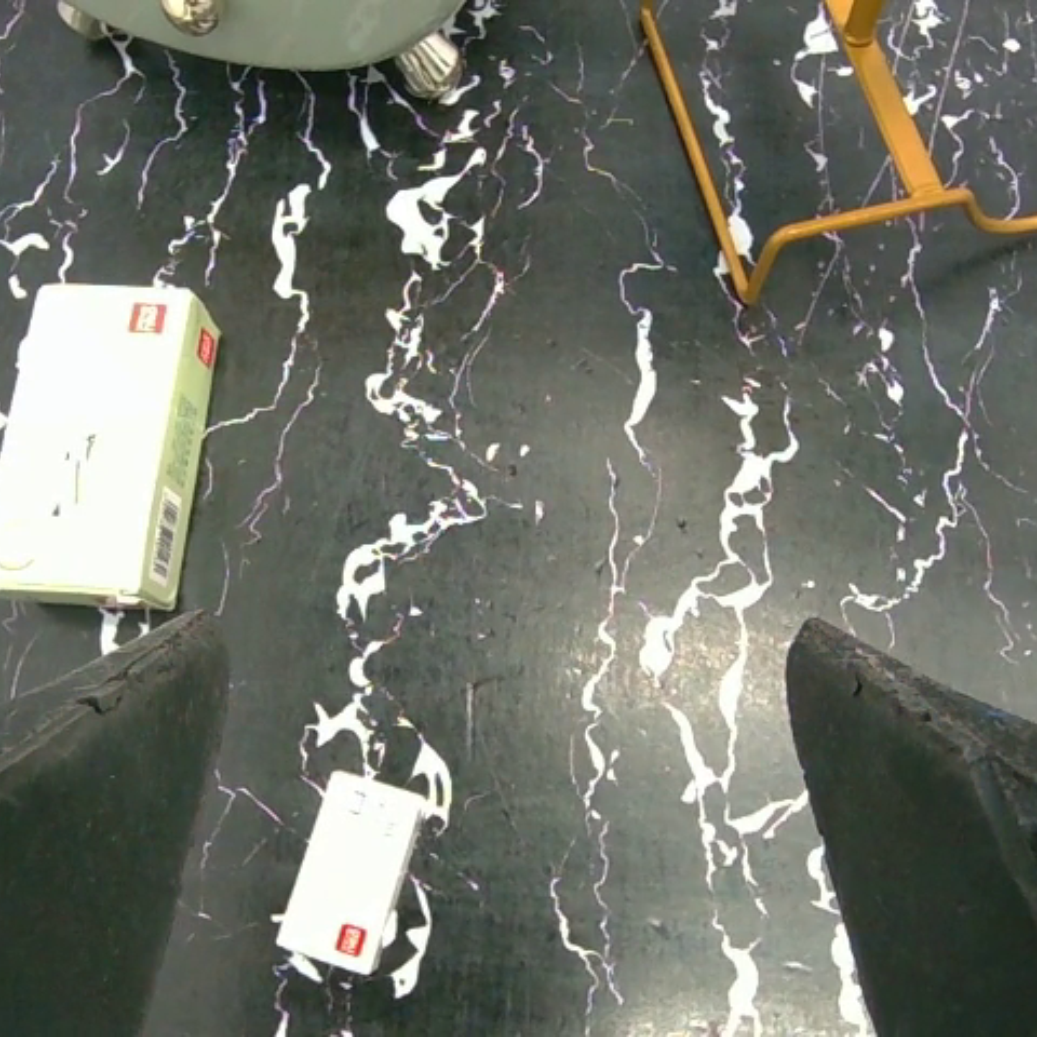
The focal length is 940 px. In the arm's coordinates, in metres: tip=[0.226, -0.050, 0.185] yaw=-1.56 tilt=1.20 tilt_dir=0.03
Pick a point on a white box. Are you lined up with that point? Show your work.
White box: pixel (93, 480)
Spot straight below the gripper: (528, 743)
Gap right in the picture ~ -0.144 m
Gap up in the picture ~ 0.082 m
Picture right, in the arm's axes = (cos(yaw), sin(yaw)) = (cos(-1.56), sin(-1.56)) = (0.011, -1.000)
Picture up, in the arm's axes = (-sin(yaw), cos(yaw)) = (1.000, 0.011)
Move = gap right * picture right + gap up * picture up = -0.144 * (0.011, -1.000) + 0.082 * (1.000, 0.011) = (0.080, 0.145) m
New position = tip + move = (0.226, -0.050) + (0.080, 0.145) = (0.306, 0.095) m
Length of the move = sqrt(0.080**2 + 0.145**2) = 0.166 m
Lined up (within 0.02 m)? 0.166 >= 0.02, so no
